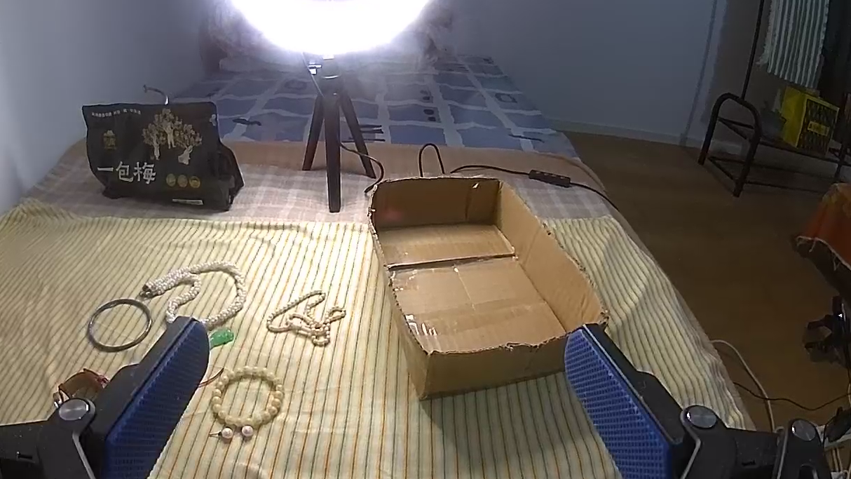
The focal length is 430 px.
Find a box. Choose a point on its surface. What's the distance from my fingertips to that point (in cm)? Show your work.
Where the fingertips would meet: at (387, 313), depth ≈ 12.9 cm
Box: at (486, 294), depth ≈ 42.3 cm
Forward = object depth − fingertip depth = 42.3 − 12.9 = 29.4 cm
Right of the fingertips ≈ 10.3 cm
Down from the fingertips ≈ 6.5 cm
Straight-line distance = √(forward² + right² + down²) = √(29.4² + 10.3² + 6.5²) = 31.8 cm
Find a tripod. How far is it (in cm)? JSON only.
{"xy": [331, 104], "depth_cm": 56.0}
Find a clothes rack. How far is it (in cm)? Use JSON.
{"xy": [732, 170], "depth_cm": 157.3}
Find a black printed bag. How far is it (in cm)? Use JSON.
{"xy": [148, 151], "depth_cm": 52.9}
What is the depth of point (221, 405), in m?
0.30
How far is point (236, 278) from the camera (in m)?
0.43
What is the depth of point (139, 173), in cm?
53.7
